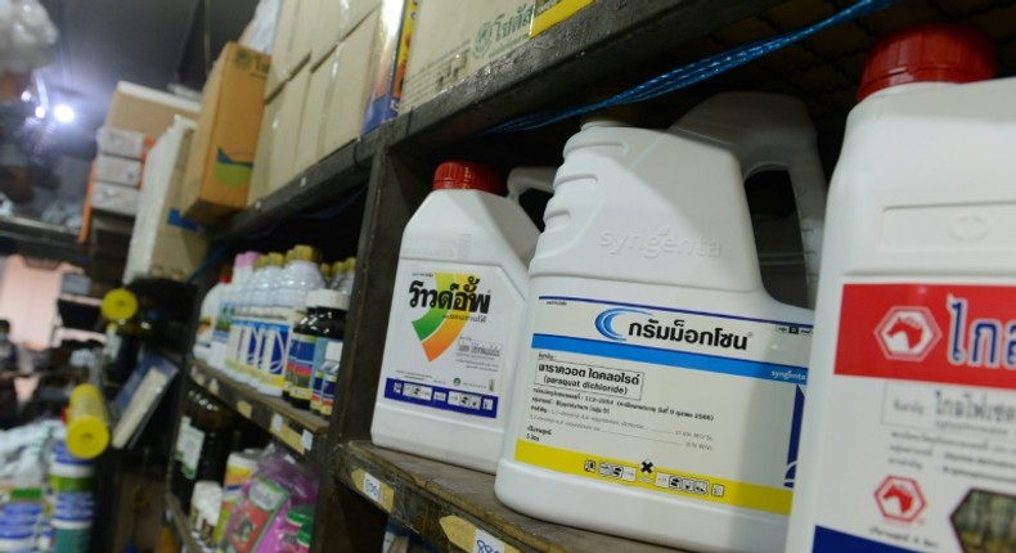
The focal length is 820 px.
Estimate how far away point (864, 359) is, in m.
0.41
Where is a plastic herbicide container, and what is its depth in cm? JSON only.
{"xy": [455, 322], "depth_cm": 70.7}
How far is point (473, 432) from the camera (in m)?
0.68
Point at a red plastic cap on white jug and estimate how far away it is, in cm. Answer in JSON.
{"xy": [927, 58], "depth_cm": 43.3}
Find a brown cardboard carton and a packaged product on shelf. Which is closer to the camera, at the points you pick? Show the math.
Brown cardboard carton: at (225, 136), depth ≈ 138.6 cm
Packaged product on shelf: at (665, 332), depth ≈ 53.2 cm
Compare the depths: 53.2 < 138.6
Closer: packaged product on shelf
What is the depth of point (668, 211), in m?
0.54
